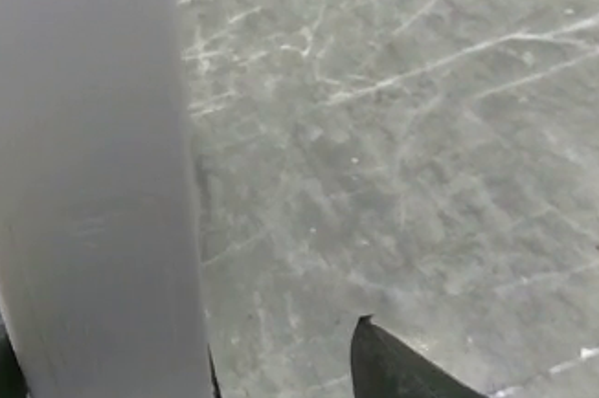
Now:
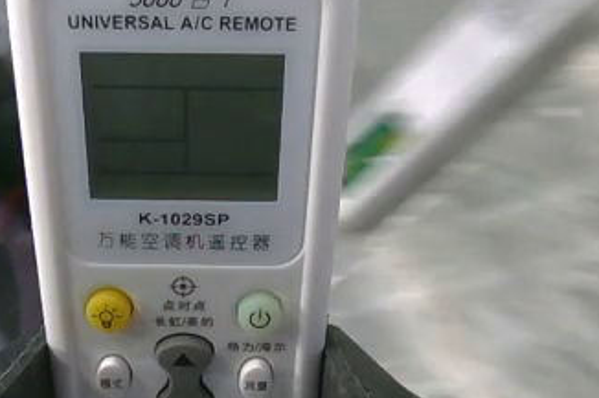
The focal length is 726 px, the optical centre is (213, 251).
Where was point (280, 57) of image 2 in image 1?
moved
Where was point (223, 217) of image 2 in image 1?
moved
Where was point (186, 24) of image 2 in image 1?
moved
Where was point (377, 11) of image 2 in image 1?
[581, 100]
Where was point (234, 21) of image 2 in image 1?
moved
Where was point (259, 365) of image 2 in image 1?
moved
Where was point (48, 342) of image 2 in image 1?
on the gripper
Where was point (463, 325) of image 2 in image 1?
out of view
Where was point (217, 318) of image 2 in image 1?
moved
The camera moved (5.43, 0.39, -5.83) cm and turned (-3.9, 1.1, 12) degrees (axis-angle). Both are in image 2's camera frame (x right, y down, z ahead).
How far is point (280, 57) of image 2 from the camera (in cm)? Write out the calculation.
In image 1: it moved, so can't triangulate
Depth by eye ≈ 10.1 cm
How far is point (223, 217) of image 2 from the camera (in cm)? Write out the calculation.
In image 1: it moved, so can't triangulate
Depth by eye ≈ 11.2 cm
